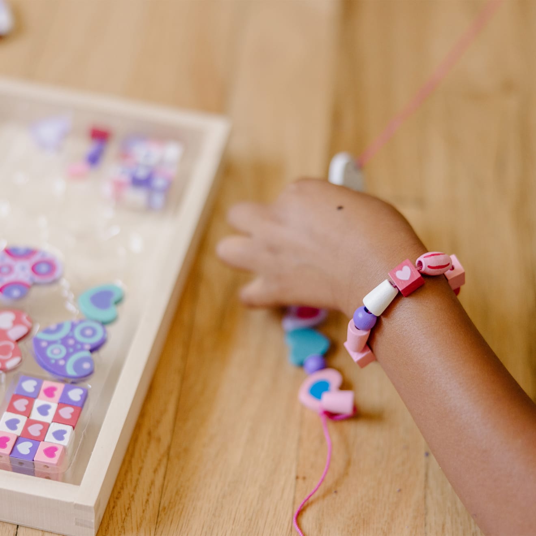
Width-wise, the white wooden bead @ x=380, y=297 comes in at 0.8 cm.
To fit around the blue heart bead @ x=305, y=344, the fingers should spread 1.8 cm.
Between the striped pink oval bead @ x=433, y=263 and the pink square bead with heart @ x=406, y=277, the distance is 1.3 cm.
The physical width of the striped pink oval bead @ x=433, y=263 comes out to 0.9 cm.
Seen from the camera, the pink square bead with heart @ x=406, y=277 lies at a depth of 37.8 cm.
At its longest, the white wooden bead @ x=380, y=297 measures roughly 1.3 cm.
A grasp on the pink square bead with heart @ x=406, y=277 requires a jaw opening of about 1.0 cm.
Comparing the teal heart bead @ x=100, y=303 with the striped pink oval bead @ x=433, y=263, the nearer to the camera is the striped pink oval bead.
